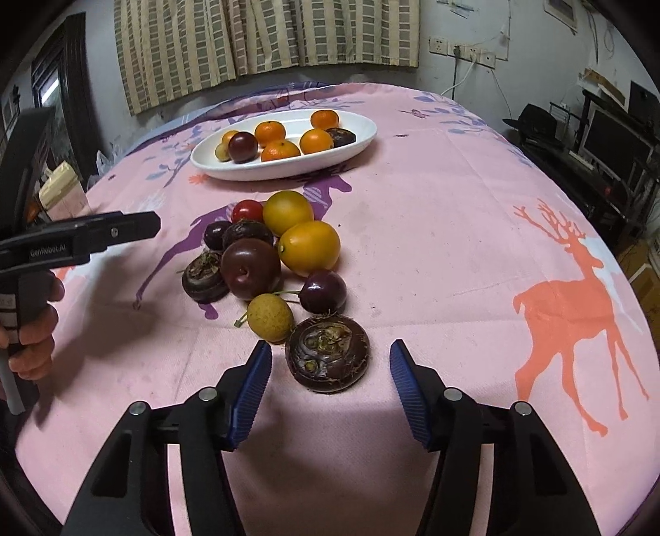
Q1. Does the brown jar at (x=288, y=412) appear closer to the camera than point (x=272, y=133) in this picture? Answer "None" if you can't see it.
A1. None

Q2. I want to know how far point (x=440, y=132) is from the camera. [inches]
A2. Around 13.5 inches.

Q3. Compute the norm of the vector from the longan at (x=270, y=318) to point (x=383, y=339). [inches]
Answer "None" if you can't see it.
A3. Around 2.5 inches.

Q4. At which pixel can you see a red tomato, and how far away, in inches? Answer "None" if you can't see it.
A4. (x=248, y=211), 7.5 inches

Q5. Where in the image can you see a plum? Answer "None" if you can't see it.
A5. (x=251, y=268)

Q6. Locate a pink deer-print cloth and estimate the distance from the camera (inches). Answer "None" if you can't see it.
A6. (x=454, y=198), 8.7 inches

